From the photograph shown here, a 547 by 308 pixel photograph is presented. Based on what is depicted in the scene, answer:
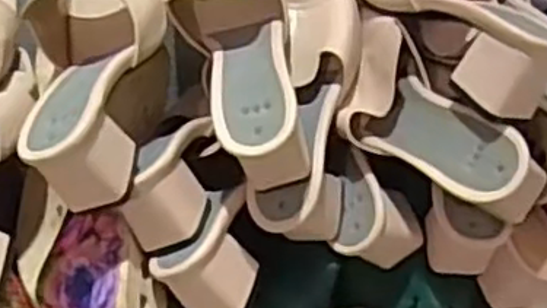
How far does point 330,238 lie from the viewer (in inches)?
26.04

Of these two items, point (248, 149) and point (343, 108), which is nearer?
point (248, 149)

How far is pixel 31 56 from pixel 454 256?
1.189ft

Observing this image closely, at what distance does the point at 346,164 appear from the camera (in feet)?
2.241

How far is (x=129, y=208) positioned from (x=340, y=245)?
164 millimetres

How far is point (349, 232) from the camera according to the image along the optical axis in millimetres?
664

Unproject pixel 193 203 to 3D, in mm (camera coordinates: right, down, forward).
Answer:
(-56, 34, 610)

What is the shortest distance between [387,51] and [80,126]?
9.22 inches

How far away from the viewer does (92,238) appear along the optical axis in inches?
24.38

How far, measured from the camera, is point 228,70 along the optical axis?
622mm

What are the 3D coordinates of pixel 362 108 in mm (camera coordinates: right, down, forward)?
(66, -33, 653)

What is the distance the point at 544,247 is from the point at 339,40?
0.719 feet

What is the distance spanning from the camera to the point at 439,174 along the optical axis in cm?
61.1

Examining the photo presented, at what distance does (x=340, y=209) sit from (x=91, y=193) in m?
0.203

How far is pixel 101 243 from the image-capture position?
2.009 ft

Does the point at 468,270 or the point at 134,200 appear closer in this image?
the point at 134,200

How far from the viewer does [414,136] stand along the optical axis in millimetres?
639

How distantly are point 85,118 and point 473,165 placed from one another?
0.260 metres

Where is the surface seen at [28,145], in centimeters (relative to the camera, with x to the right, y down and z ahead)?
(-15.2, -0.5, 54.3)

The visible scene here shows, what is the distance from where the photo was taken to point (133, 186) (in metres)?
0.578

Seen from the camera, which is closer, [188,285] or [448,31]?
[188,285]
